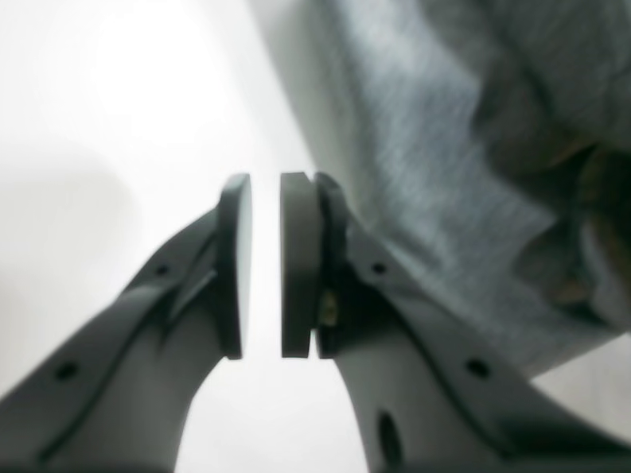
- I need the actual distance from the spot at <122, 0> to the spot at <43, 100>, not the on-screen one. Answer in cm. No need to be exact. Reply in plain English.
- The spot at <43, 100> lies at a distance from the spot at <122, 0> of about 6 centimeters.
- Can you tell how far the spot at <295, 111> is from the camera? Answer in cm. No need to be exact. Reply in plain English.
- The distance between the lens and the spot at <295, 111> is 21 centimeters.
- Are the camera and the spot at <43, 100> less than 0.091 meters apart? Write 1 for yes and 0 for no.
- 0
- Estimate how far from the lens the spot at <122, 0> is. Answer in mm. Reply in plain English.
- The estimated depth of the spot at <122, 0> from the camera is 186 millimeters.
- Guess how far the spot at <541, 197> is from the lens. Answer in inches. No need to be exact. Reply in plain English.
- The estimated depth of the spot at <541, 197> from the camera is 9 inches.
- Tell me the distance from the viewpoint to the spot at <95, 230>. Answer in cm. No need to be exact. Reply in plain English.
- The spot at <95, 230> appears at a camera distance of 17 centimeters.
